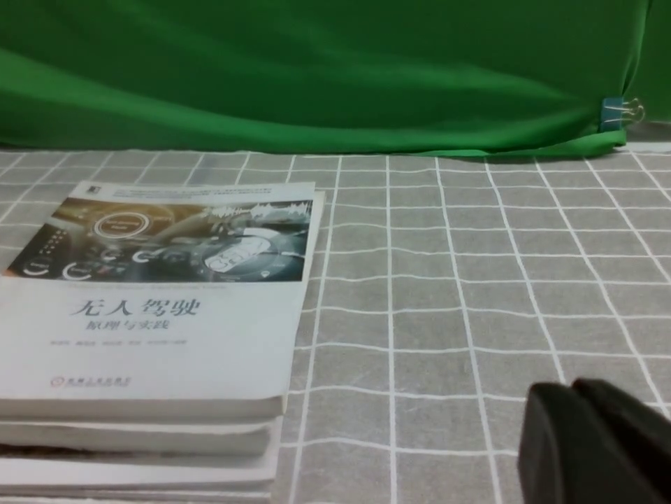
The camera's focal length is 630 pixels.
Which has the larger depth value, the spot at column 668, row 196 or the spot at column 300, row 346? Return JSON.
Answer:
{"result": "spot at column 668, row 196"}
Which has the larger depth value, the spot at column 22, row 372 or the spot at column 31, row 106? Return JSON.
Answer:
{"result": "spot at column 31, row 106"}
Which has the larger depth value, the spot at column 451, row 272 or the spot at column 514, row 185? Return JSON.
Answer:
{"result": "spot at column 514, row 185"}
camera to the spot at column 206, row 56 distance pls
Report lengths in centimetres. A rough figure will do. Return JSON.
Answer:
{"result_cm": 61}
Let me check the distance from the spot at column 668, row 196 to the spot at column 300, row 346. Report lengths in centimetres. A rough figure will do. Return JSON.
Answer:
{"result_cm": 35}
Distance of the spot at column 514, row 185 relative to the spot at column 22, row 372, in centimetres? A rough figure will do. Return JSON.
Answer:
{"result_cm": 42}
In three-dimensional space, how far apart are the spot at column 31, row 106 and the spot at column 206, row 56, in centimetres? A rough figure will do. Return JSON.
Answer:
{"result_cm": 19}
